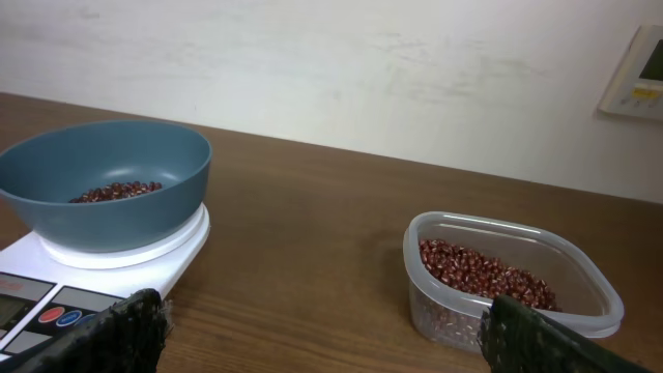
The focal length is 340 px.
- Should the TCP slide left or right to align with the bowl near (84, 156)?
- Left.
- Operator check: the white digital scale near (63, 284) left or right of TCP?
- Left.
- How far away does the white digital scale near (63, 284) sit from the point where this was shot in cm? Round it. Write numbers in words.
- Twenty-seven centimetres.
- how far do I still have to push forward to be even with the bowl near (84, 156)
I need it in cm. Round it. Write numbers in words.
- Twenty-six centimetres.
